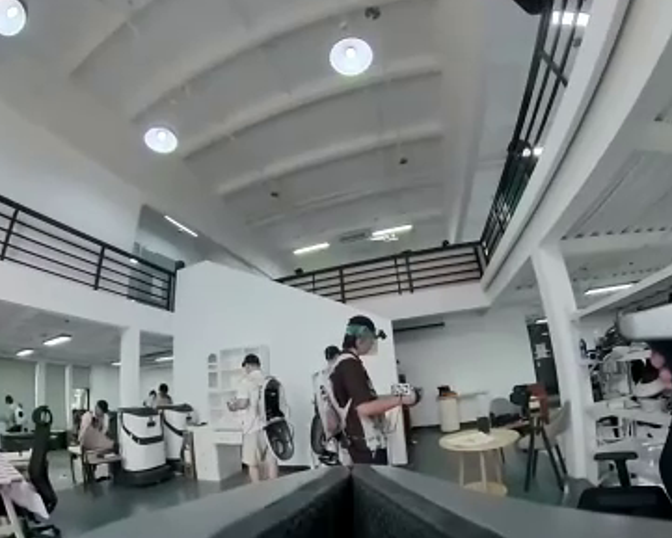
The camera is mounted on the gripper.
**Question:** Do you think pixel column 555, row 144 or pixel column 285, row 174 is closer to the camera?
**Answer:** Pixel column 555, row 144.

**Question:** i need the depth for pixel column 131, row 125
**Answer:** 4.70 metres.

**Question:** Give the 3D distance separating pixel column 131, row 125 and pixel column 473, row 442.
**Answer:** 7.11 metres.

